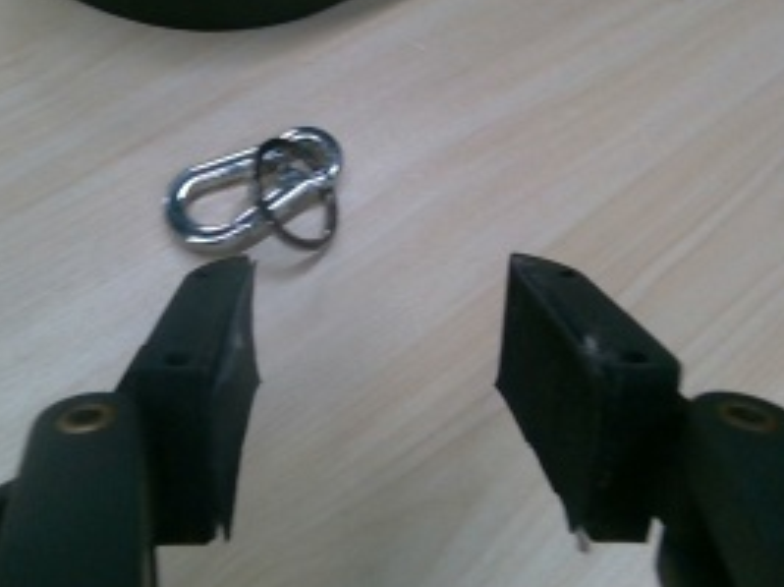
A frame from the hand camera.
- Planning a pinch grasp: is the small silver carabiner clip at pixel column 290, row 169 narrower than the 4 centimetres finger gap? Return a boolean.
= True
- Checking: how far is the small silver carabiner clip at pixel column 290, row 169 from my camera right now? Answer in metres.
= 0.172
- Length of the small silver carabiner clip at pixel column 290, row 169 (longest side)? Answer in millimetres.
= 44
